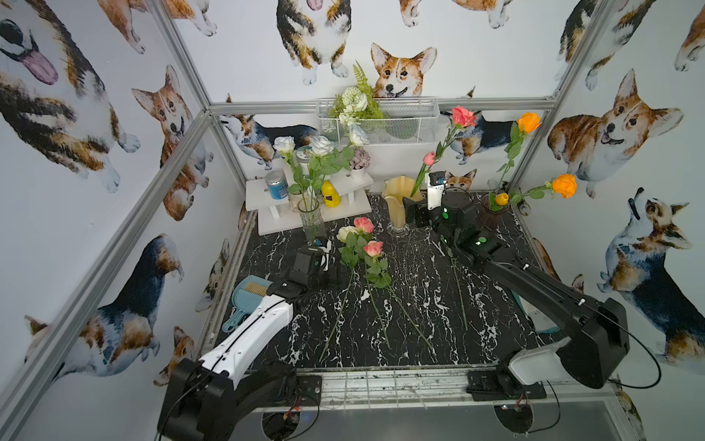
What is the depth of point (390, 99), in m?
0.96
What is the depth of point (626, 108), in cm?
72.4
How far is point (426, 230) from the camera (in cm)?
111.4
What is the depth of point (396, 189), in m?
1.00
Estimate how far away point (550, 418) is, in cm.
71.8
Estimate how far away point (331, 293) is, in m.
0.94
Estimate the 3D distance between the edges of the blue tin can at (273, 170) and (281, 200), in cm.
11.0
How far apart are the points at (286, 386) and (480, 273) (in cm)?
52.2
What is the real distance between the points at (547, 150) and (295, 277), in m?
1.00
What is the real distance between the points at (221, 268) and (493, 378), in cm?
97.9
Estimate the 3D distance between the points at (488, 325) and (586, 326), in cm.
48.3
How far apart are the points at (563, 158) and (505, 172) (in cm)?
24.4
